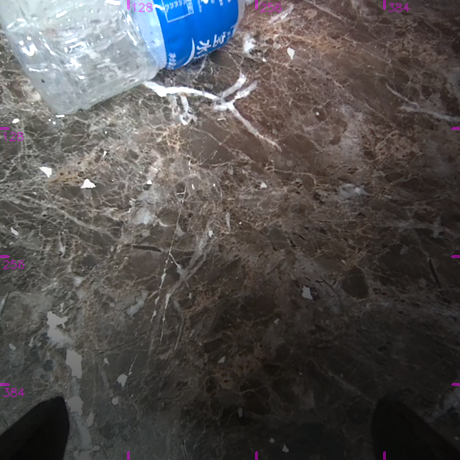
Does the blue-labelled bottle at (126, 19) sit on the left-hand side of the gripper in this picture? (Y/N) Y.
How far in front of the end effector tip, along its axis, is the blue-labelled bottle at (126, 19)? 13.2 cm.
